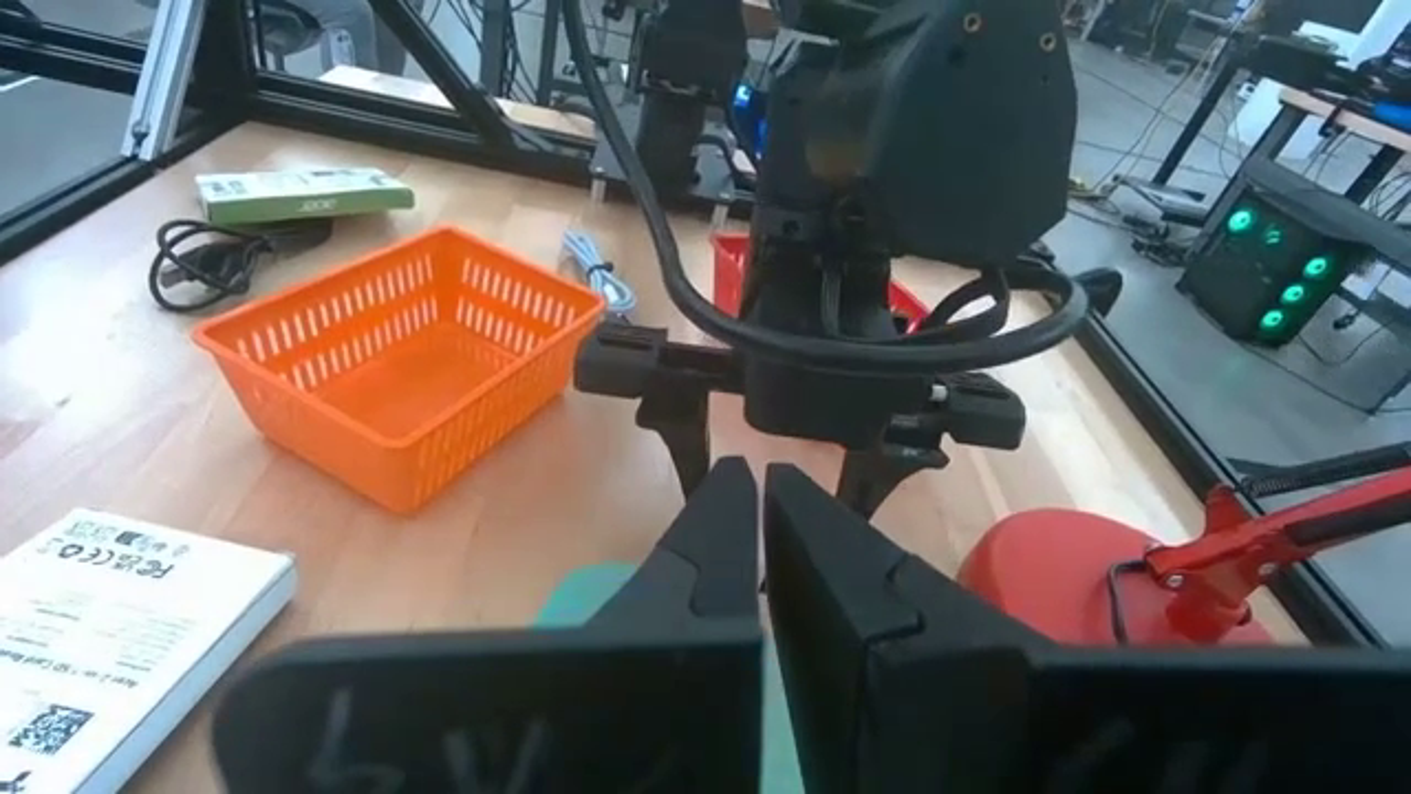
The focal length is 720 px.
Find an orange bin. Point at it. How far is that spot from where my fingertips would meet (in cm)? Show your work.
Where the fingertips would meet: at (772, 516), depth ≈ 10.9 cm
Orange bin: at (400, 360), depth ≈ 38.8 cm
Forward = object depth - fingertip depth = 38.8 - 10.9 = 27.9 cm
Right of the fingertips ≈ -17.5 cm
Down from the fingertips ≈ -3.7 cm
Straight-line distance = √(forward² + right² + down²) = √(27.9² + (-17.5)² + (-3.7)²) = 33.1 cm
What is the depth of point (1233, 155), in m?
3.826
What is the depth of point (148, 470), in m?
0.297
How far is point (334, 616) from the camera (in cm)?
26.6
